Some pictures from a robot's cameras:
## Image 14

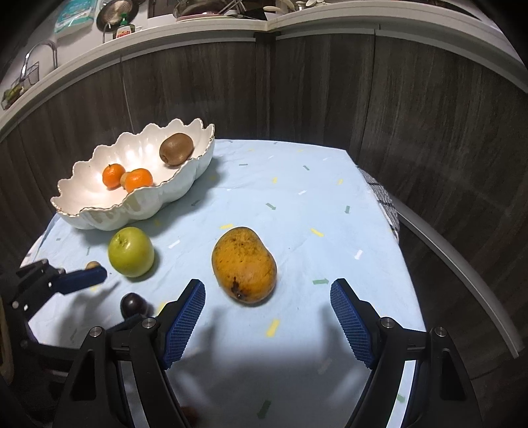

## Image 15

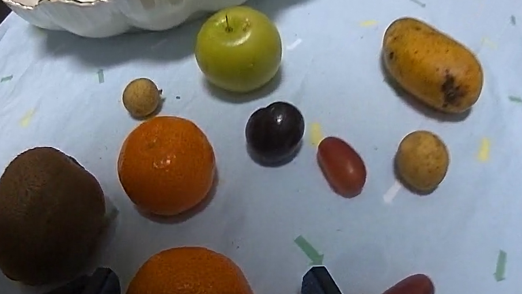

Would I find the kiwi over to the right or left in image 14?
left

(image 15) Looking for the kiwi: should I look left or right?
left

